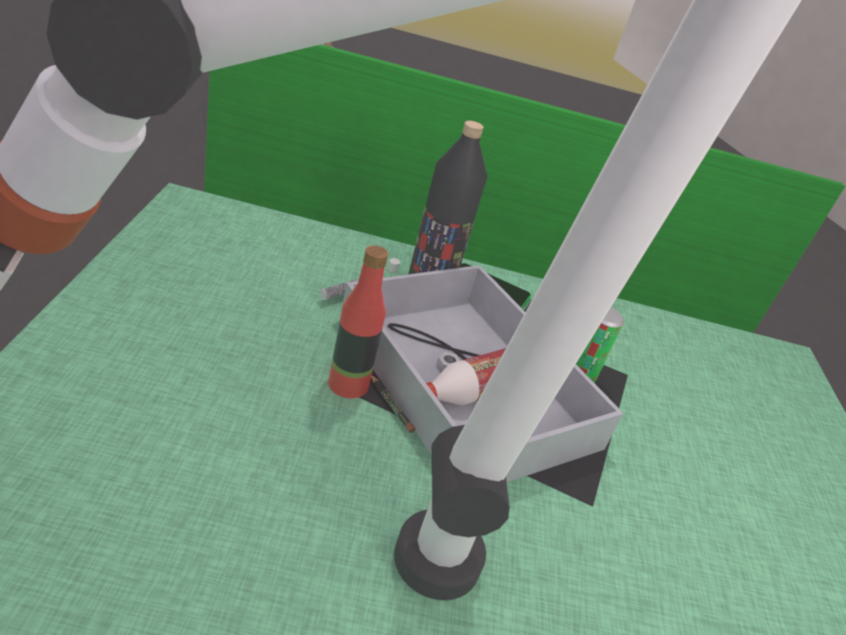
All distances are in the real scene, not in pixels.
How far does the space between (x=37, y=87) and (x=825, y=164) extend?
450.2 centimetres

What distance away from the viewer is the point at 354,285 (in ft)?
3.648

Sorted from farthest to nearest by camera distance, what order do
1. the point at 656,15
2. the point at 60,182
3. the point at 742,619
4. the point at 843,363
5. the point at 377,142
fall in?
the point at 656,15 > the point at 843,363 > the point at 377,142 > the point at 742,619 > the point at 60,182

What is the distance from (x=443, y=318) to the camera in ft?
3.992

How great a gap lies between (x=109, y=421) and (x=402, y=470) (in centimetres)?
37.5

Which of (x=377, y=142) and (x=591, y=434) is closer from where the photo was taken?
(x=591, y=434)

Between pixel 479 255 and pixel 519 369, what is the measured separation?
105.2cm

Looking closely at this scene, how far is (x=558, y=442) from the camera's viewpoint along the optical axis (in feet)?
3.139

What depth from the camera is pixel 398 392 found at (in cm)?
101.6

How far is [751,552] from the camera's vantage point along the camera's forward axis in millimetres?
951

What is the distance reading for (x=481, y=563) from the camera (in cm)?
80.0

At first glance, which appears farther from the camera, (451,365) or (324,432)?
(451,365)

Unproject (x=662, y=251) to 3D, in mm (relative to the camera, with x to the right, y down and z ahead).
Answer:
(541, -149, 1598)

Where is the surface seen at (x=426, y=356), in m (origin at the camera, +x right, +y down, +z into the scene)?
(0.006, 0.062, 1.123)

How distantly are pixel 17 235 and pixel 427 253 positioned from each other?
772mm

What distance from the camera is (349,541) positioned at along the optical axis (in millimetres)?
825

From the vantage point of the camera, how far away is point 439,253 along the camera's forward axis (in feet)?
3.960
